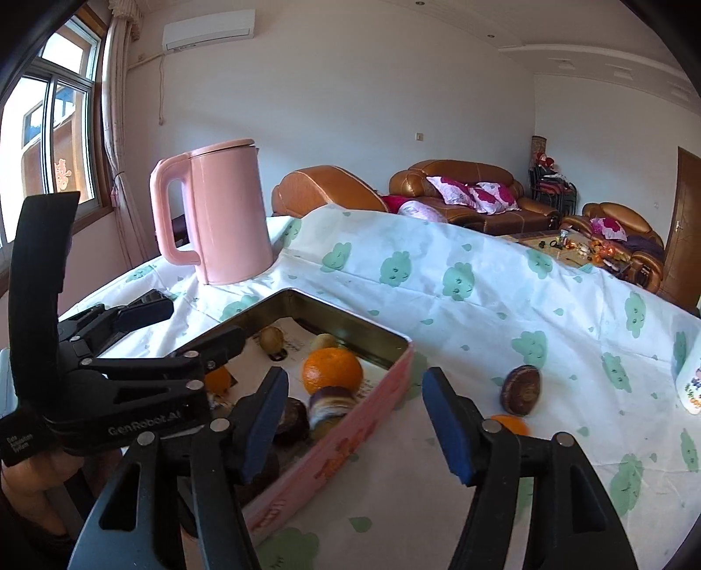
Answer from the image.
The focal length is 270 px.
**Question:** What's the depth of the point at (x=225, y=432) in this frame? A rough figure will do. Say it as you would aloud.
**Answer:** seven centimetres

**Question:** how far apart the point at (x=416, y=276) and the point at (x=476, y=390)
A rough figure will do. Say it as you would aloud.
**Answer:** twenty centimetres

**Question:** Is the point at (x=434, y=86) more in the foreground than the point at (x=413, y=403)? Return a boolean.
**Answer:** false

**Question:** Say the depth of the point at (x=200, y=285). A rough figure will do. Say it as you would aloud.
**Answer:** thirty-eight centimetres

